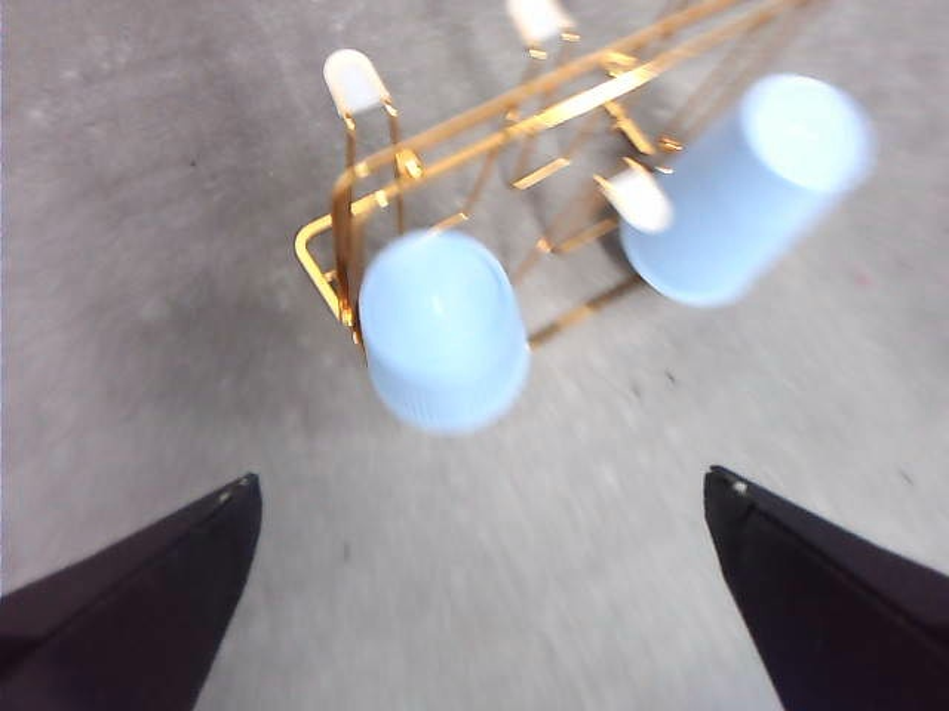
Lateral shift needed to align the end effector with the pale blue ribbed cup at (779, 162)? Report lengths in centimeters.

About 12.4 centimeters right.

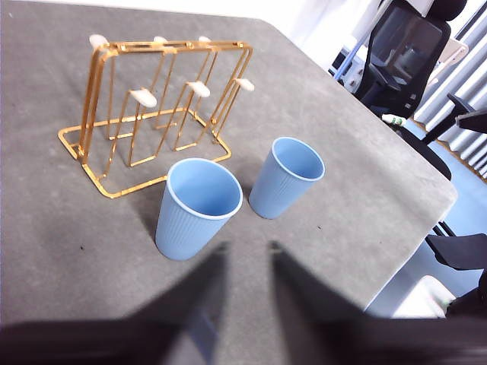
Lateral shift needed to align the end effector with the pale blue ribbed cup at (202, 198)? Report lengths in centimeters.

About 5.8 centimeters left.

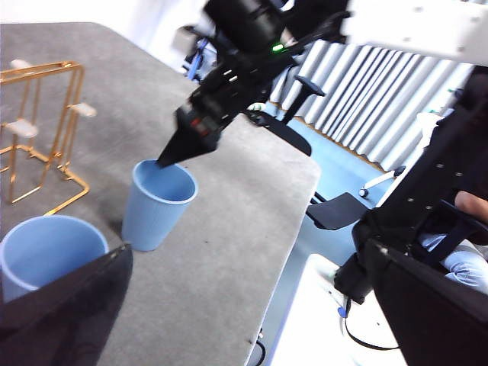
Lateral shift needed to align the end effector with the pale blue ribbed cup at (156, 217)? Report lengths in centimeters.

About 11.5 centimeters left.

